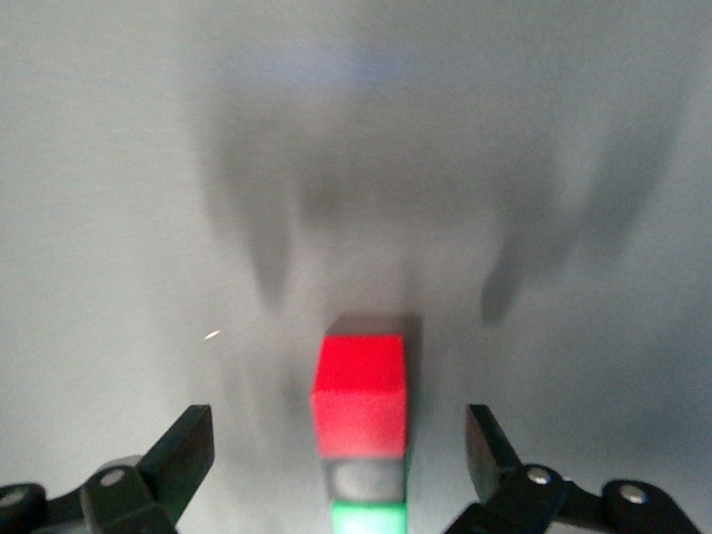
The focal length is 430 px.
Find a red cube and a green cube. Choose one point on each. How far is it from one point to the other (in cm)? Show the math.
Red cube: pixel (359, 397), depth ~ 14.7 cm
Green cube: pixel (354, 517), depth ~ 17.5 cm
Gap across the image ~ 5.8 cm
Depth gap = 17.5 - 14.7 = 2.8 cm
Straight-line distance = sqrt(gap across the image**2 + depth gap**2) = sqrt(5.8**2 + 2.8**2) = 6.4 cm
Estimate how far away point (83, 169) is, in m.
0.151
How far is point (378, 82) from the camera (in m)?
0.133
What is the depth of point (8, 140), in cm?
14.8
